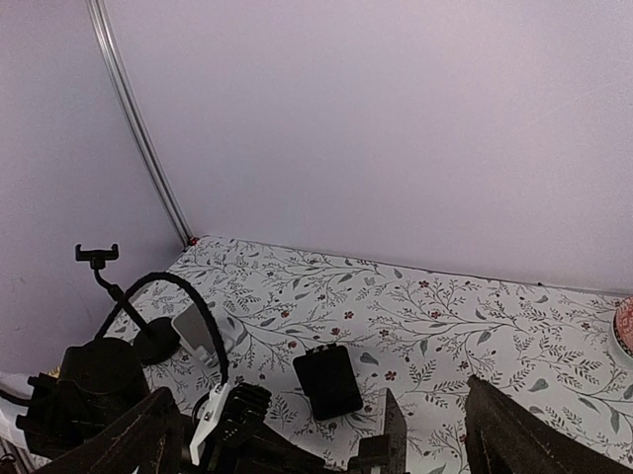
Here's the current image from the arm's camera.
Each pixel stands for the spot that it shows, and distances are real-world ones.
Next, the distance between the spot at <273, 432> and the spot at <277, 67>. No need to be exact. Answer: approximately 52 centimeters
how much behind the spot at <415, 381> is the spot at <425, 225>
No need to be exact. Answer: approximately 14 centimeters
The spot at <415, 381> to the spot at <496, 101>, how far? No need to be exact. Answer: approximately 41 centimeters
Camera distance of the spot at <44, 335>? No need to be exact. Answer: approximately 57 centimeters
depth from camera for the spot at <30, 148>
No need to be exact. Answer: approximately 51 centimeters
